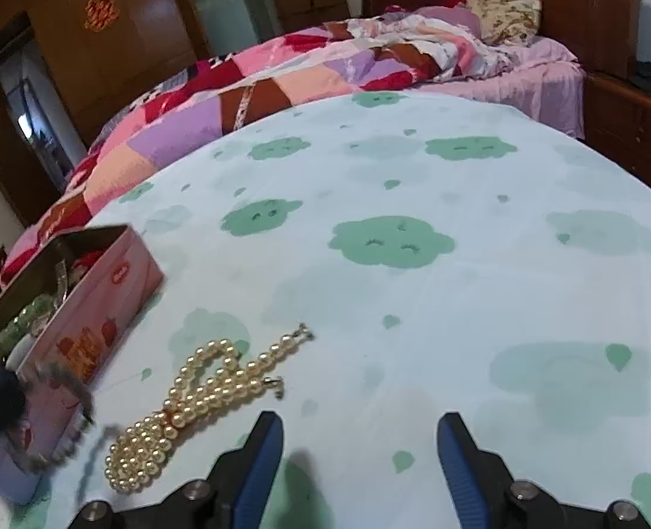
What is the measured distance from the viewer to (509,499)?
0.199 ft

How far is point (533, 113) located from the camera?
95.2cm

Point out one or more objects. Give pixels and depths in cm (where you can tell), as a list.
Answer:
- pearl necklace (201, 399)
- open pink tin box (118, 292): 21.1 cm

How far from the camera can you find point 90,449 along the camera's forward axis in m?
0.147

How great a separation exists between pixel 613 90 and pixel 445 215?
4.065ft

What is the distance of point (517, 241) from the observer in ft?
0.559

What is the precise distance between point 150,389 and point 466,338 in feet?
0.521

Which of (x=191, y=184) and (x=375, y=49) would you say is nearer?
(x=191, y=184)

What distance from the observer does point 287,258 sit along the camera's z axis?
0.702 ft

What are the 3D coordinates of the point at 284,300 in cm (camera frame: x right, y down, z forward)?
(-2.2, 1.9, 18.8)

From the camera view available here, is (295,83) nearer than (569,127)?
Yes

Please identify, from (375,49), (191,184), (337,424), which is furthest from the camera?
(375,49)

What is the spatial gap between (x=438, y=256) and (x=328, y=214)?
0.084m

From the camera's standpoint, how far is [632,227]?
0.149 m

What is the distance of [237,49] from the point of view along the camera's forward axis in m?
3.318

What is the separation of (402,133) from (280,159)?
11.3 centimetres

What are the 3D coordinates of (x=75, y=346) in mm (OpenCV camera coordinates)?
(-153, 41, 178)

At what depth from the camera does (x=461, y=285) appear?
16.1cm
